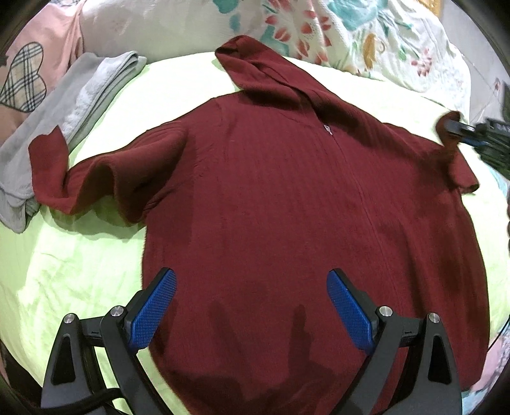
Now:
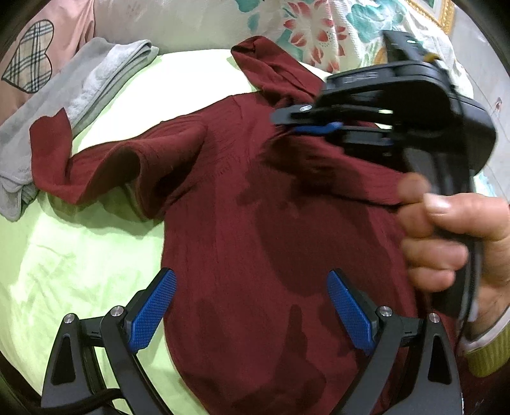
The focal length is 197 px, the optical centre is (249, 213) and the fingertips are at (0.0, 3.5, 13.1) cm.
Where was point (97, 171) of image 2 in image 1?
[84, 183]
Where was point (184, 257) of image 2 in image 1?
[163, 258]
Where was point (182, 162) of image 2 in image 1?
[157, 170]
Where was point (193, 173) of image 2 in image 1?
[173, 177]
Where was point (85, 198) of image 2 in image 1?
[77, 208]
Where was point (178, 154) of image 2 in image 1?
[154, 162]
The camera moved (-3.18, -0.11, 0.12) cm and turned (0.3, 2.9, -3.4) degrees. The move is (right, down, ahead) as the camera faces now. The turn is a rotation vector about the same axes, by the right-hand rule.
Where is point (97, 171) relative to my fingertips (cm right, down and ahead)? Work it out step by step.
Same point in image 1: (84, 183)
Lens distortion: too large to triangulate
Depth by eye ≈ 11.8 cm
Right of the camera ≈ -12.0 cm
Down from the camera ≈ -3.3 cm
Offset = (right, down, depth) − fingertips = (-12.0, -3.3, 11.8) − (0.0, 3.5, 13.1) = (-12.0, -6.8, -1.3) cm
Between the fingers? no
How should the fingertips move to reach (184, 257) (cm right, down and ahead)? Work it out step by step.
Same point in image 1: (163, 258)
Lens distortion: too large to triangulate
Depth by eye ≈ 14.6 cm
Right of the camera ≈ -5.2 cm
Down from the camera ≈ 3.5 cm
Offset = (right, down, depth) − fingertips = (-5.2, 3.5, 14.6) − (0.0, 3.5, 13.1) = (-5.2, 0.0, 1.5) cm
Between the fingers? no
